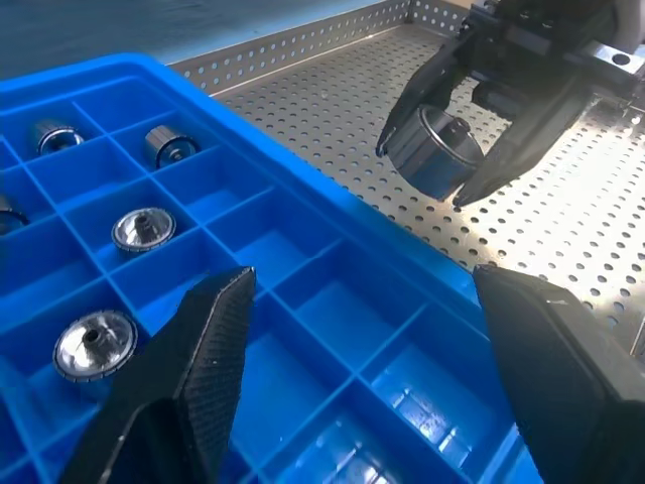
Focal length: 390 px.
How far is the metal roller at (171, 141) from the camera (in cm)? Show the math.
Actual size ≈ 2.9 cm
Edges: (147, 154), (185, 135)
Size in pixels = √((185 − 147)² + (154 − 135)²) = 42 px
Distance = focal length × actual size / size in pixels = 390 × 2.9 / 42 = 26.9 cm
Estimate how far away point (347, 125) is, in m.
0.365
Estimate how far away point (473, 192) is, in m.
0.158
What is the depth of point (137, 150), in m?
0.266
